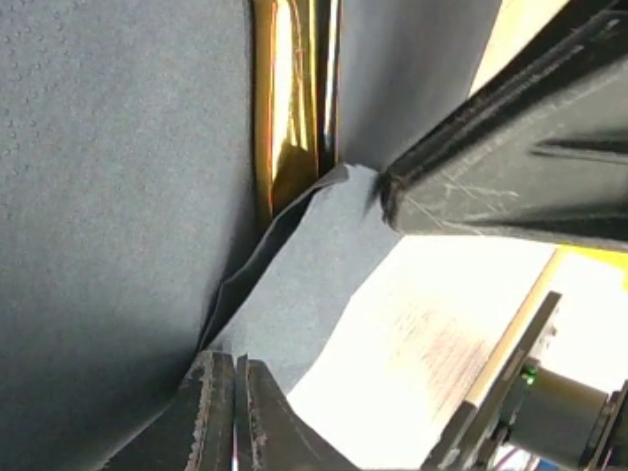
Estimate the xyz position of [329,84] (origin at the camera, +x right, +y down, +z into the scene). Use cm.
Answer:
(0.3, -3.2, 15.2)

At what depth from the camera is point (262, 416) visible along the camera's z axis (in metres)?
0.101

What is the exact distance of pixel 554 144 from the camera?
6.62 inches

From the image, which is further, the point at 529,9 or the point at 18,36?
the point at 529,9

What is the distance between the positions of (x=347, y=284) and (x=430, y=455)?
23.7 centimetres

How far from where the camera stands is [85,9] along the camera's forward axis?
0.094m

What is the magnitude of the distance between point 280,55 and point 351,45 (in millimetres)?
36

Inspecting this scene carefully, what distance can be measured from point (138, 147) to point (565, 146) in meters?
0.104

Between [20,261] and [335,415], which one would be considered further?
[335,415]

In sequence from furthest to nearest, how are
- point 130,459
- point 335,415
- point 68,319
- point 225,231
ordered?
point 335,415, point 225,231, point 68,319, point 130,459

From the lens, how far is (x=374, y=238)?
0.662 ft

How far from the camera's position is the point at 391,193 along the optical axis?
17.4 cm

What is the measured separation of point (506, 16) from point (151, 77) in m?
0.182

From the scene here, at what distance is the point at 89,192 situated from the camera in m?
0.104

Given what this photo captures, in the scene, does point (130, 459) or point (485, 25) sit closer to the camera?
point (130, 459)

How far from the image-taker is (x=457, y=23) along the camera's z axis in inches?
8.52

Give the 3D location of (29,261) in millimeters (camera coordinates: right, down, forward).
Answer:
(-41, 4, 97)

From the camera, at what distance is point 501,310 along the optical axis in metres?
0.433

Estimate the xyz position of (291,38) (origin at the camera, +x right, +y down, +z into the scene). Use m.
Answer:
(-0.005, -0.037, 0.133)

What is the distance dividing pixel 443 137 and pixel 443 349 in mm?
183

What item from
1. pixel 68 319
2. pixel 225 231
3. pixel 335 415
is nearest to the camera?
pixel 68 319

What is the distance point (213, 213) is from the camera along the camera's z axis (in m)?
0.133

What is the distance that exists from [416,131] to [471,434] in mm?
302
